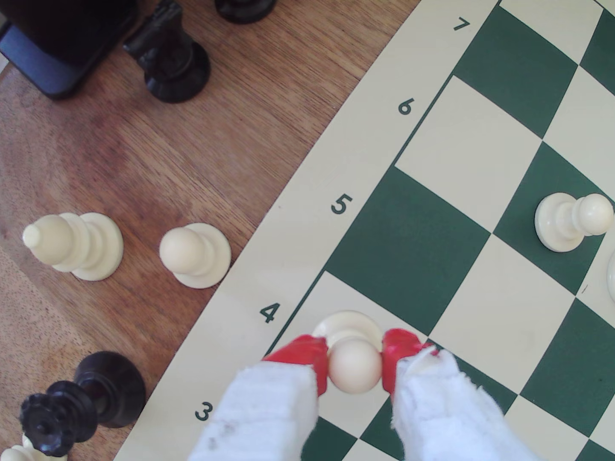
Query: Does the camera see the point @ (194,254) at a greater distance than the spot at pixel (57,366)? Yes or no?
Result: No.
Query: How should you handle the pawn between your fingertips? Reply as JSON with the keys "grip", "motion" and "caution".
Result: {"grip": "Pinch it gently from both sides", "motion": "Lift it straight up and lower it upright onto its square", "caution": "Avoid knocking over the other pieces"}
Query: Tell me if the spot at pixel (503,95) is beyond 200 millimetres from the camera. Yes or no?
Result: No.
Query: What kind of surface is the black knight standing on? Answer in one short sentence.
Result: The black knight is on the brown wooden surface beside the chessboard.
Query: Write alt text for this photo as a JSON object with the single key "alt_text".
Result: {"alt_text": "A gripper with red fingertips at a pale pawn on a green and cream chessboard, with black and cream chess pieces on the wooden surface beside it."}
